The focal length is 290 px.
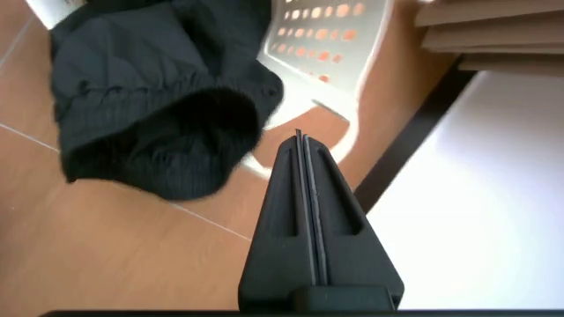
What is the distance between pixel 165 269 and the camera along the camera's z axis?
2.276 feet

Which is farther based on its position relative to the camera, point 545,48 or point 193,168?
point 545,48

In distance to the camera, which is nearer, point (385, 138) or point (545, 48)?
point (545, 48)

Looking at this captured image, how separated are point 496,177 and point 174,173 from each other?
0.640m

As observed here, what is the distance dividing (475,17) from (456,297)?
0.564 m

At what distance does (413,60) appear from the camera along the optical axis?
733 mm

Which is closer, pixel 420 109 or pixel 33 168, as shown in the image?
pixel 33 168

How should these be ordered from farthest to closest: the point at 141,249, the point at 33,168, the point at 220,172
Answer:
the point at 141,249
the point at 33,168
the point at 220,172

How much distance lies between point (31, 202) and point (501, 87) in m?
1.037

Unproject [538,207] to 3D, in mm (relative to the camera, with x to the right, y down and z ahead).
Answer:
(469, 89, 522)

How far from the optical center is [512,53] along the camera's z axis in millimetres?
688

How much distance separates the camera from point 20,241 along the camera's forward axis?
55.3 cm

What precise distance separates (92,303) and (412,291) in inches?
28.16

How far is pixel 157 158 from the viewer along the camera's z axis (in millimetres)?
261

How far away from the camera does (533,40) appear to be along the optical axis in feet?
1.805

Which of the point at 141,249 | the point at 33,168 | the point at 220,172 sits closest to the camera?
the point at 220,172

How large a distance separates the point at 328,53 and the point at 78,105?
0.302 m

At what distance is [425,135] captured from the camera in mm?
764

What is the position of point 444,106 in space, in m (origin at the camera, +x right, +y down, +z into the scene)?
(0.435, -0.140, 0.762)

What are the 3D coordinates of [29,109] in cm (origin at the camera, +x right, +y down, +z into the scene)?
(-43.2, -8.4, 48.8)

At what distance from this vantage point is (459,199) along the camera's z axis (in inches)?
24.72

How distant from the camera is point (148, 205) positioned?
62.4 centimetres

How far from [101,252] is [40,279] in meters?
0.122
